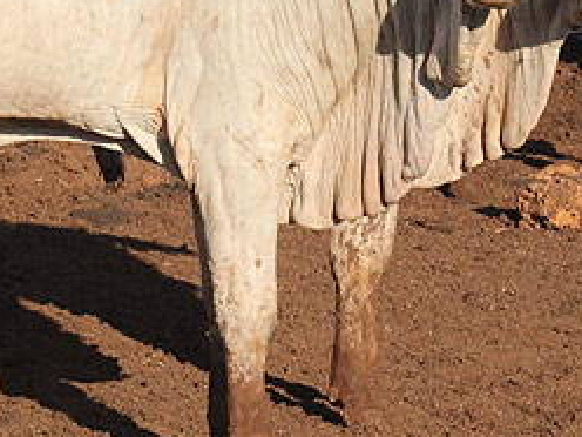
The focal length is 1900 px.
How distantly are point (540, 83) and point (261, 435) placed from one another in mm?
1413

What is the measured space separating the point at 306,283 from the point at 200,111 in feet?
7.30

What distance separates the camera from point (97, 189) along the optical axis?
336 inches

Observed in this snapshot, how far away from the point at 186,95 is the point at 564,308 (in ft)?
8.13

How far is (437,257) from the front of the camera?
771 centimetres

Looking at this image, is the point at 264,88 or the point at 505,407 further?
the point at 505,407

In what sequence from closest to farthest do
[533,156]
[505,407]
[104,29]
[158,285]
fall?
[104,29]
[505,407]
[158,285]
[533,156]

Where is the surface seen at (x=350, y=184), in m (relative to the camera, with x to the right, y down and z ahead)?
(0.17, -0.10, 5.35)

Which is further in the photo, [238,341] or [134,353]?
[134,353]

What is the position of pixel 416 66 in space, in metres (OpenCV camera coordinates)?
(0.35, -0.42, 5.23)

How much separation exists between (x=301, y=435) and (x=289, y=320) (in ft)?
3.76

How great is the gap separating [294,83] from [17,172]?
3731 millimetres

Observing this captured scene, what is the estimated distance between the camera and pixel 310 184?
5347 mm

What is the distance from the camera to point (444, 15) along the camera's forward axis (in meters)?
5.09

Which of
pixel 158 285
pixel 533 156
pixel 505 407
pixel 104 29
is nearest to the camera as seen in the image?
pixel 104 29

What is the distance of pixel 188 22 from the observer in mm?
5056

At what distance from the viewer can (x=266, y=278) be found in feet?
16.6

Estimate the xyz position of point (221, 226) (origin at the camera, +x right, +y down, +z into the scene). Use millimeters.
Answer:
(-182, 21, 5005)

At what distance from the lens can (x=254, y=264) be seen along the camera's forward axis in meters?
5.03

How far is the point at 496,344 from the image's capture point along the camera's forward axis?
260 inches

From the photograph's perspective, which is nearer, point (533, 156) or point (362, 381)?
point (362, 381)

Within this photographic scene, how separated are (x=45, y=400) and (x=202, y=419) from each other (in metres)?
0.52

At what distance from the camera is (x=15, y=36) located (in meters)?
4.96
